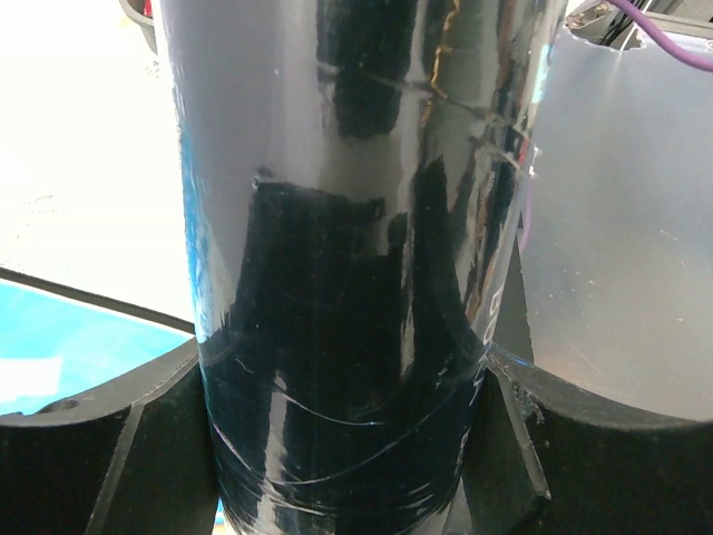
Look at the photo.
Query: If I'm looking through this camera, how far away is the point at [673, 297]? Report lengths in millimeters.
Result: 435 millimeters
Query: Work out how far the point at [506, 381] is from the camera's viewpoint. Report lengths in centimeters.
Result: 9.3 centimeters
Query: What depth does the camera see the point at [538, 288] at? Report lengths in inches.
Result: 16.5 inches
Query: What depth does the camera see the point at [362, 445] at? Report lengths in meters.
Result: 0.080 meters
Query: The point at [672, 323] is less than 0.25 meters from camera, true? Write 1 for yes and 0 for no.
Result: 0
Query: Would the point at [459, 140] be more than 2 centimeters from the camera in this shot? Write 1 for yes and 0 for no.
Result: 1
